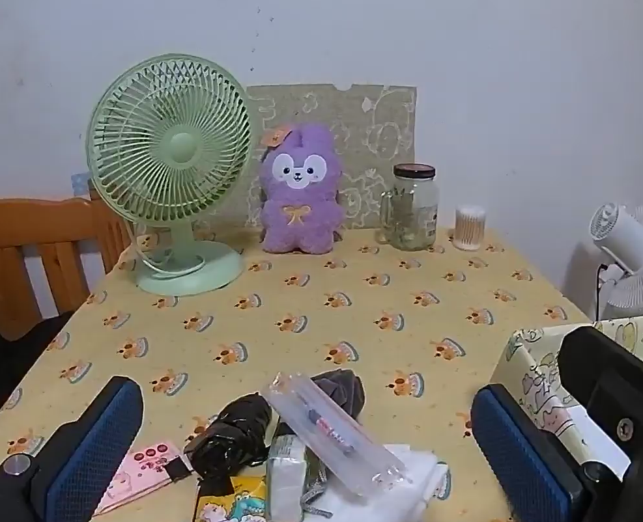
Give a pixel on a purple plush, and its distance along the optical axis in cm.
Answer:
(301,196), 64.5 cm

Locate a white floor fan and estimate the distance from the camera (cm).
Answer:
(640, 261), 65.3 cm

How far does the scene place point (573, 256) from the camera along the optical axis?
856mm

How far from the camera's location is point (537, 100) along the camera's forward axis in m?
0.708

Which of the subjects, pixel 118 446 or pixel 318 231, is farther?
pixel 318 231

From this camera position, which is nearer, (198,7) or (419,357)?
(419,357)

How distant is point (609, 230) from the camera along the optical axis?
653 mm

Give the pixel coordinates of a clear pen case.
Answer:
(333, 437)

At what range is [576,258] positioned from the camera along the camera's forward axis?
85.9 centimetres

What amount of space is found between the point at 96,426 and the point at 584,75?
0.999m

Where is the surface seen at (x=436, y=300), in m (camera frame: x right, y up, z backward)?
(0.154, -0.052, -0.519)

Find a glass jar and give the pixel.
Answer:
[415, 206]

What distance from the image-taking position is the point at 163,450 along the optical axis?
281 millimetres

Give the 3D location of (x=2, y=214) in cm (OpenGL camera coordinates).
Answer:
(-69.0, 10.5, -66.4)

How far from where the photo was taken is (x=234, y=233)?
74.3cm

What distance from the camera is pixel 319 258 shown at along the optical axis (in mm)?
659

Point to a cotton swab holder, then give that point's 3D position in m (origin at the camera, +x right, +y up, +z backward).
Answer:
[470,226], at (0.262, 0.060, -0.670)

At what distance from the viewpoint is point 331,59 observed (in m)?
0.657

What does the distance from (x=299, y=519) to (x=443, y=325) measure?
30.9 cm

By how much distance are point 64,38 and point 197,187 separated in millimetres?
496

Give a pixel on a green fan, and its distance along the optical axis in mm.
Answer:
(171, 163), 429 mm

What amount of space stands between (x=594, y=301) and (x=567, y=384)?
0.842 meters

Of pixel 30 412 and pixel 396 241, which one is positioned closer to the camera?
pixel 30 412
